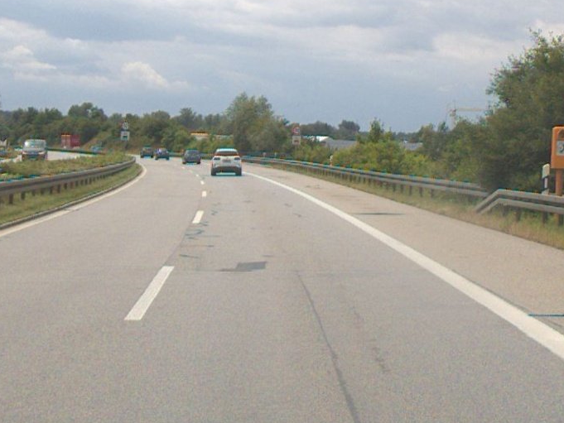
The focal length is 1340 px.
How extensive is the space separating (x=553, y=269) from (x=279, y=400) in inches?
402

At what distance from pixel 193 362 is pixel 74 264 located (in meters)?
9.42

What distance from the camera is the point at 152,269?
18.4m

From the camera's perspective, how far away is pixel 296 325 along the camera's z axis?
12197 mm

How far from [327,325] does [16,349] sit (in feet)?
9.55

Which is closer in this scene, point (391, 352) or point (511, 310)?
point (391, 352)

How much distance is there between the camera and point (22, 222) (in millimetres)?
29864

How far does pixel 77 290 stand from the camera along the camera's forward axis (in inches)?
615

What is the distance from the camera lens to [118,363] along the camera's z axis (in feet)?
33.0

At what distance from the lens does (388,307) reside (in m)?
13.6

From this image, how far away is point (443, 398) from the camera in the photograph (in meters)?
8.54

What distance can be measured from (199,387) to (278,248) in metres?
13.4

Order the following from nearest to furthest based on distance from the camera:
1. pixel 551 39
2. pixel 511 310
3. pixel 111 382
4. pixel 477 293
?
pixel 111 382
pixel 511 310
pixel 477 293
pixel 551 39

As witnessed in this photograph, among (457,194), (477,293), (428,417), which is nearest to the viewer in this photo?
(428,417)

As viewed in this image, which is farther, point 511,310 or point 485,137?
point 485,137

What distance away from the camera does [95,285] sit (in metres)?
16.1

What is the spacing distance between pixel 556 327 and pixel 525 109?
2197 centimetres

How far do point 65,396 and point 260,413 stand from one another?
52.8 inches

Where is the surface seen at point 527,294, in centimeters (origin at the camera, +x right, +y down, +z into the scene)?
(272, 87, 1486)

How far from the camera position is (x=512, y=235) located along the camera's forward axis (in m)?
25.5

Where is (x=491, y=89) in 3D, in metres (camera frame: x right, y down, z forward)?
(6.59, -3.66, 42.00)

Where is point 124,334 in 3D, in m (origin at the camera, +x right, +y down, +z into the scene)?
(-1.37, 1.02, 11.65)

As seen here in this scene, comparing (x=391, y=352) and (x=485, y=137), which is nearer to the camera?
(x=391, y=352)
